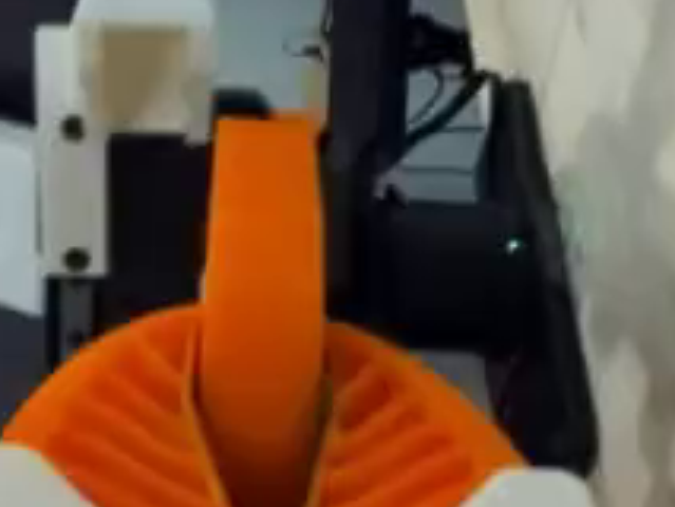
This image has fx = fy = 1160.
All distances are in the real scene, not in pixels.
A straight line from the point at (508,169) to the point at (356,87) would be 21.1 in long.
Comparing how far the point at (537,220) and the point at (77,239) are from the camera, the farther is the point at (537,220).
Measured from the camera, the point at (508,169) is 21.1 in away.
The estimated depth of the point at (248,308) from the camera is 5.7 in.
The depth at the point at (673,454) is 14.7 in.
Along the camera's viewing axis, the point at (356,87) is 41.6 in out.
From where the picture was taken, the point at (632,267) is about 16.4 in away.
